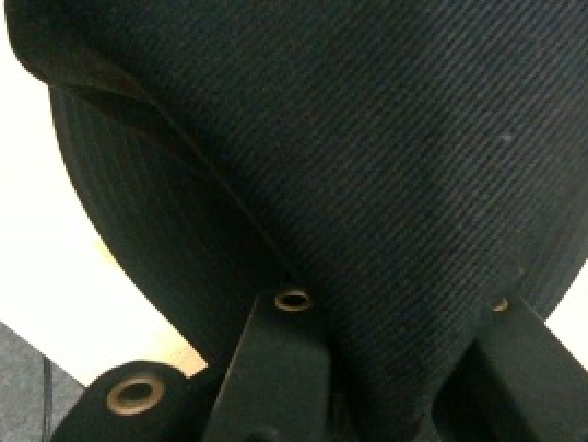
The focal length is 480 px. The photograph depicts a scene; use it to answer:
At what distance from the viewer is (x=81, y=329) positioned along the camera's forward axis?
34.5 cm

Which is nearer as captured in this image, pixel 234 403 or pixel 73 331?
pixel 234 403

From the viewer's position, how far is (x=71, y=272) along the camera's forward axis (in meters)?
0.352

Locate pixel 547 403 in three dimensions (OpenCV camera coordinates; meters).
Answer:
(0.031, 0.022, 0.057)

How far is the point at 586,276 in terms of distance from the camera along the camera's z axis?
33.2 cm

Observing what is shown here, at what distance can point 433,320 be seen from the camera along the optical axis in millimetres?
66

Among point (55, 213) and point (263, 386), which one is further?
point (55, 213)

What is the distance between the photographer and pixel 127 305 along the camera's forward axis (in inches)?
13.63

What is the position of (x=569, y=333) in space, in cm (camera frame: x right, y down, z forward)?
(19.5, 8.0, 32.5)

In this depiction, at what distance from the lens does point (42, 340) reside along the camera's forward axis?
13.65 inches

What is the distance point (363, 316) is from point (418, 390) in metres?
0.015

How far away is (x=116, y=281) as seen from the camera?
1.147 feet

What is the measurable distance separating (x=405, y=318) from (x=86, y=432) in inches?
1.68

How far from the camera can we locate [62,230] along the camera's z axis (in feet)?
1.175

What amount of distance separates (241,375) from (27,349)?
3.541 ft

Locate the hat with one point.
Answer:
[381,132]
